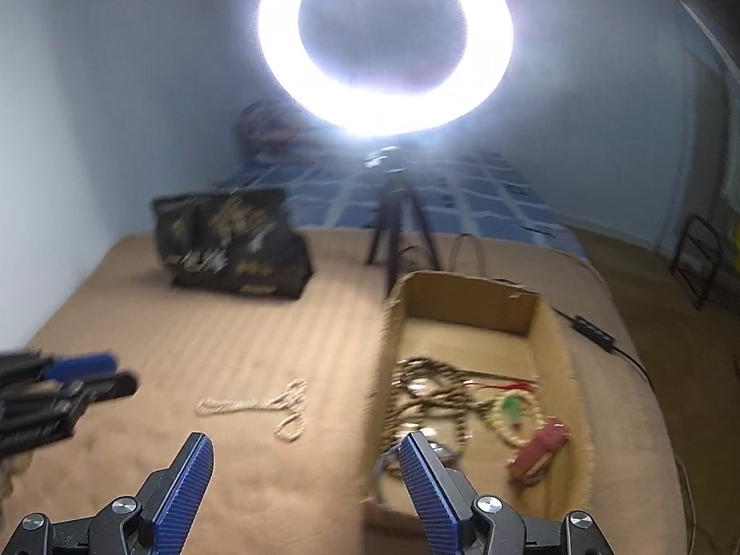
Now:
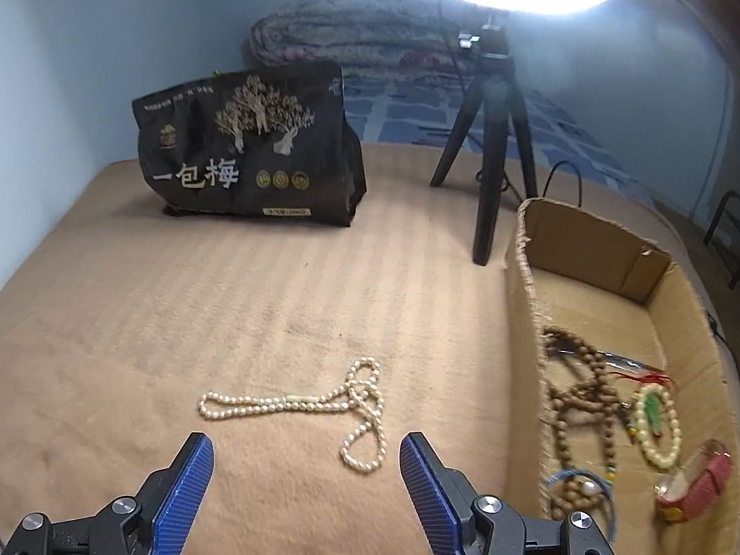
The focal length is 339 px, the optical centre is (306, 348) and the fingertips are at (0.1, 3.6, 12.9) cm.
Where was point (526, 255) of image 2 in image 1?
[394, 312]
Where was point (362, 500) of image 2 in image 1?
[287, 456]
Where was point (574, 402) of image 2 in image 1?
[432, 403]
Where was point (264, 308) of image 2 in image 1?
[239, 353]
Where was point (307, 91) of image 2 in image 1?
[270, 207]
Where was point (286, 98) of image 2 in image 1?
[257, 211]
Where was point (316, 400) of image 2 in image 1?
[265, 403]
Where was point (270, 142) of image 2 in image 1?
[246, 241]
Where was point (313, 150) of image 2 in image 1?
[274, 248]
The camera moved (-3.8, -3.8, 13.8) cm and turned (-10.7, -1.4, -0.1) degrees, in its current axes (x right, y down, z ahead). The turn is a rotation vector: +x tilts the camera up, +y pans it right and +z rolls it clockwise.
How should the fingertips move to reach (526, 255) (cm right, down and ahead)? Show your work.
In image 1: (394, 312)
Lens distortion: too large to triangulate
Depth ~ 22.1 cm
Right of the camera ~ 17.5 cm
Down from the camera ~ -7.4 cm
From the fingertips = (right, down, depth) - fingertips = (17.5, -7.4, 22.1) - (0.1, 3.6, 12.9) = (17.4, -11.0, 9.2) cm
Is that point where the fingertips would close? no
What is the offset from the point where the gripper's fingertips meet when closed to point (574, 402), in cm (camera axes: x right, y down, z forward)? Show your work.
In image 1: (432, 403)
Lens distortion: too large to triangulate
Depth ~ 14.9 cm
Right of the camera ~ 15.5 cm
Down from the camera ~ 3.1 cm
From the fingertips = (right, down, depth) - fingertips = (15.5, 3.1, 14.9) - (0.1, 3.6, 12.9) = (15.4, -0.5, 2.0) cm
Is that point where the fingertips would close? no
